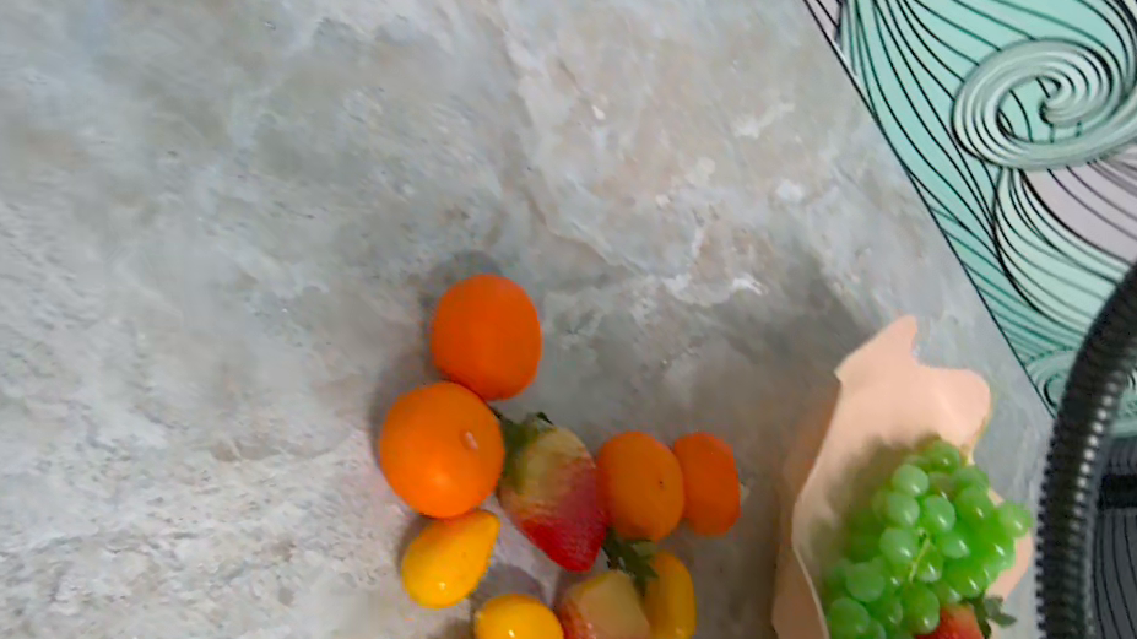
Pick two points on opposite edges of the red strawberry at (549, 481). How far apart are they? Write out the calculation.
True size ≈ 5.4 cm
Edge pixels: (540, 415), (562, 566)
Size in the image = √((562 − 540)² + (566 − 415)²) = 153 px
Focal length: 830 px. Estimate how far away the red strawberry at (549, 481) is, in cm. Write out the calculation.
Depth = focal length × true size ÷ size in the image = 830 × 5.4 ÷ 153 = 29.3 cm
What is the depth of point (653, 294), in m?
0.397
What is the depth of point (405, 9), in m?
0.314
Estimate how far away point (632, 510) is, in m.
0.331
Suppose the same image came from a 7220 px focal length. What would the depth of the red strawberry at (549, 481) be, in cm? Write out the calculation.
Depth = focal length × true size ÷ size in the image = 7220 × 5.4 ÷ 153 = 254.8 cm
